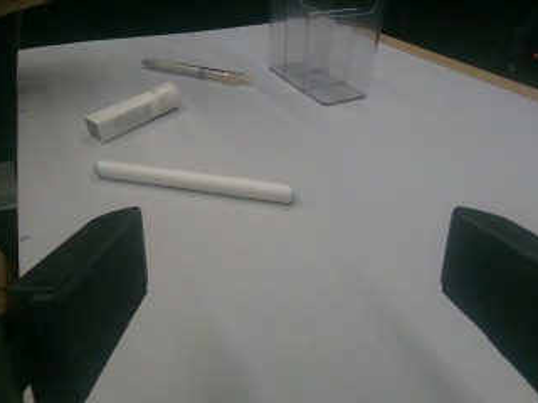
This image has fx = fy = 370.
Where would the tube land, top or bottom, once the image is given a quarter-turn clockwise?
Answer: top
Pulling the tube to centre it in the picture: is the trailing edge its right or left side?
Answer: left
